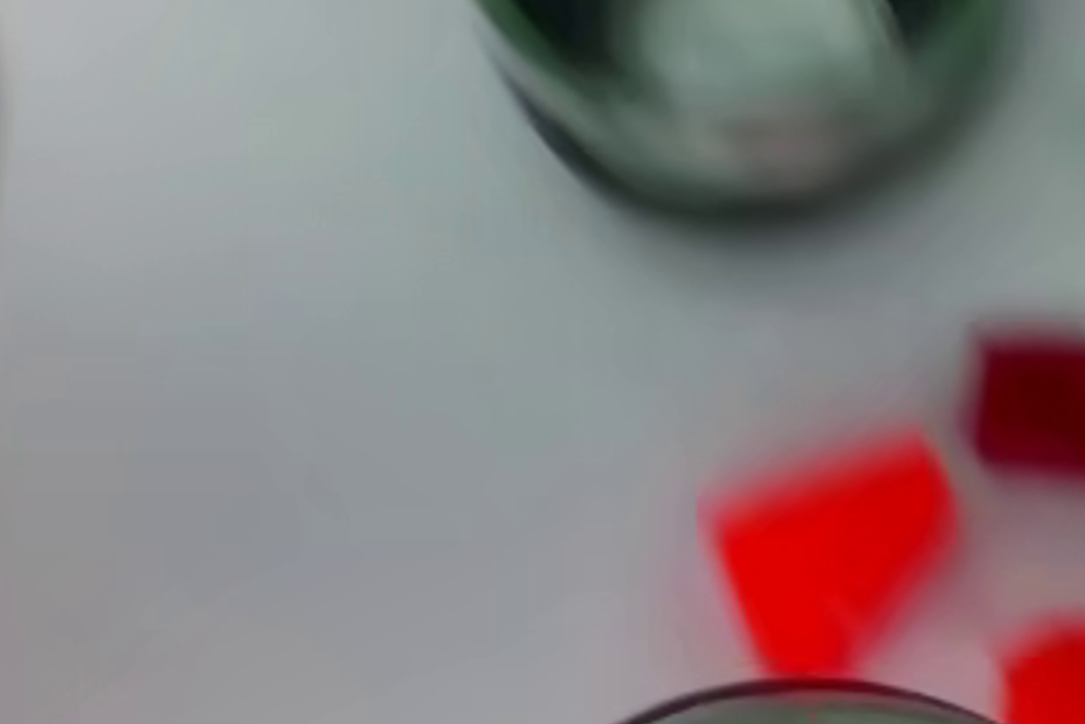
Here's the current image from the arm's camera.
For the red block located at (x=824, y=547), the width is 32 mm.
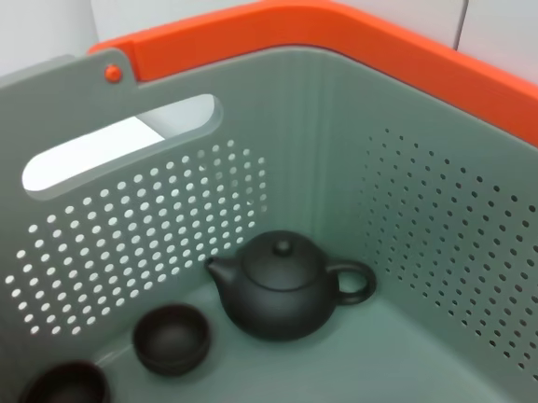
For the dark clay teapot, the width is 86 mm.
